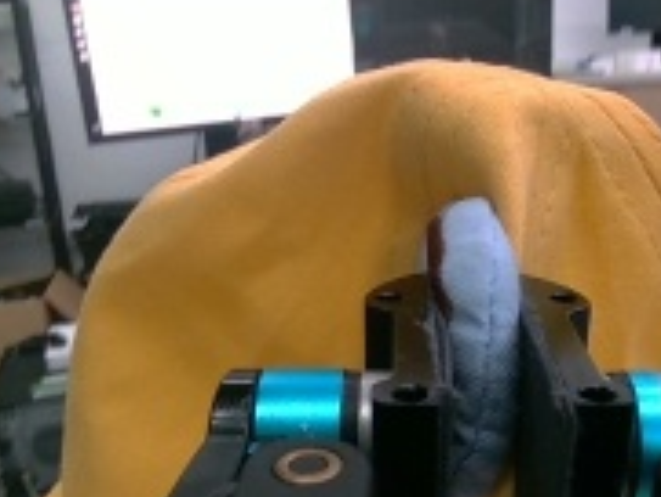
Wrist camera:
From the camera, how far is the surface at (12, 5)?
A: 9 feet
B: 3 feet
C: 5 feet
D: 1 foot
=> A
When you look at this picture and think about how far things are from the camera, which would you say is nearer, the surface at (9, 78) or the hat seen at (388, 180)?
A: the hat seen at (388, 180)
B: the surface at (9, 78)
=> A
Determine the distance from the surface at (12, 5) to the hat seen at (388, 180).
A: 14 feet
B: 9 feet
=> B
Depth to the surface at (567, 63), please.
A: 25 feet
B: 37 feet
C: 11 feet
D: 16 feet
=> C
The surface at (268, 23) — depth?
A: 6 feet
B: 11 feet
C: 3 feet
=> A
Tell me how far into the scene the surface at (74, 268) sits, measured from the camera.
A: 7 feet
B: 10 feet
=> B
